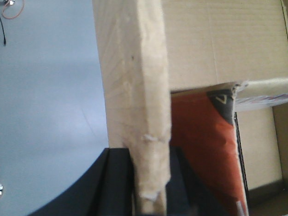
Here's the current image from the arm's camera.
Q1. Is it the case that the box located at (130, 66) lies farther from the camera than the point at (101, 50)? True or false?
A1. False

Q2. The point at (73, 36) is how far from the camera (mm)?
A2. 1447 millimetres

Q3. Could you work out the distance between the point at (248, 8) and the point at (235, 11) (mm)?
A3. 22 millimetres

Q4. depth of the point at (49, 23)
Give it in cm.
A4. 142.5 centimetres

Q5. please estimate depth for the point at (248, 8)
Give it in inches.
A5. 12.8 inches

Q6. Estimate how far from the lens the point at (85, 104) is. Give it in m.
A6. 1.364 metres

